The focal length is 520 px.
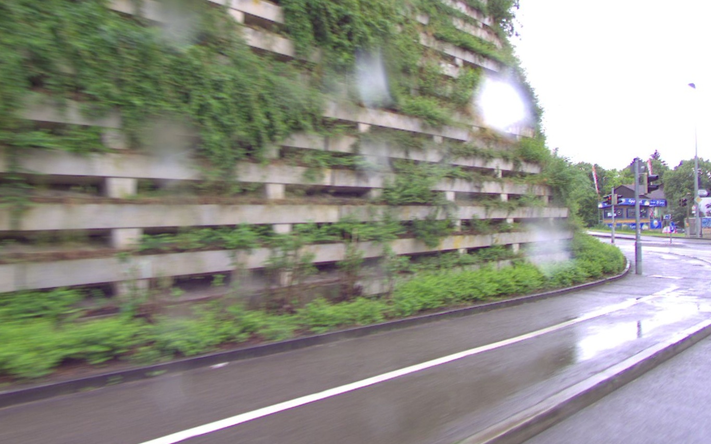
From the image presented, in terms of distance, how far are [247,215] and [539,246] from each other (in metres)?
8.81

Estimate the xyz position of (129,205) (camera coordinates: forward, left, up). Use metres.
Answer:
(5.80, 2.65, 0.19)

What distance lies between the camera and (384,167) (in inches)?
373

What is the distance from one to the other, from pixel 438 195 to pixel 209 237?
17.3 ft

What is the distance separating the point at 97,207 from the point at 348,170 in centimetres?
438

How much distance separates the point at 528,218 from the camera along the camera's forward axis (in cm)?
1439

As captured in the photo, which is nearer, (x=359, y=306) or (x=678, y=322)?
(x=359, y=306)

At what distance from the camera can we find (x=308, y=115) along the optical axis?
27.1 feet

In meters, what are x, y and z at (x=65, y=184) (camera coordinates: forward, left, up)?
(5.73, 3.40, 0.44)

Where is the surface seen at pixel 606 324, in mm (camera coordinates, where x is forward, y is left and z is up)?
(7849, -3544, -1414)

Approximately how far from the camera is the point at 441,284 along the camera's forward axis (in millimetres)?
8692

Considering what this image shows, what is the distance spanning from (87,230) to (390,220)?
17.2 feet

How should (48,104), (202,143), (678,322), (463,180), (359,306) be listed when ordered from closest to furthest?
1. (48,104)
2. (202,143)
3. (359,306)
4. (678,322)
5. (463,180)

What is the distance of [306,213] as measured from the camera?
7.95 metres

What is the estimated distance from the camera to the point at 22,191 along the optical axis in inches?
203

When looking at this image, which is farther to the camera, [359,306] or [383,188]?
[383,188]

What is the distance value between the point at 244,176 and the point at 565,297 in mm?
6807

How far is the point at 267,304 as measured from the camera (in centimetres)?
661

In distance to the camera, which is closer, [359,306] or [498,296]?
[359,306]

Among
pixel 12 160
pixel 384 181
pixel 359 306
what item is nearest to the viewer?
pixel 12 160

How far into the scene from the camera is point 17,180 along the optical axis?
17.4 feet

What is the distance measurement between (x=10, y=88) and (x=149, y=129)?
158 centimetres

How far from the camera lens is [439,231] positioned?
9.97 metres
